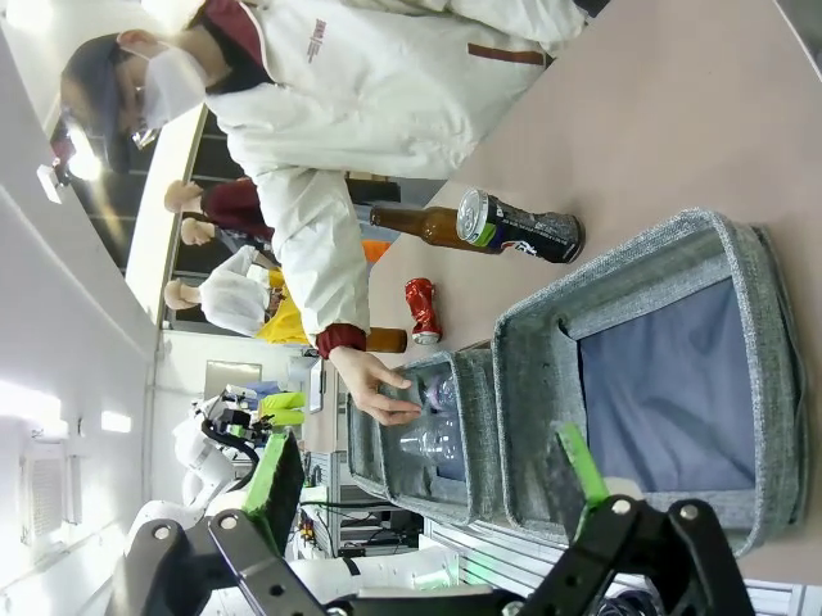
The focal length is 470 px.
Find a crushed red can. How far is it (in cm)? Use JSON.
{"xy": [427, 333], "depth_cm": 82.5}
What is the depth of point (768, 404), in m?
0.211
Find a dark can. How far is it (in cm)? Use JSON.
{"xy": [489, 223], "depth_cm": 44.7}
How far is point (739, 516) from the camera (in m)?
0.255
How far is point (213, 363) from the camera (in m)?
5.532
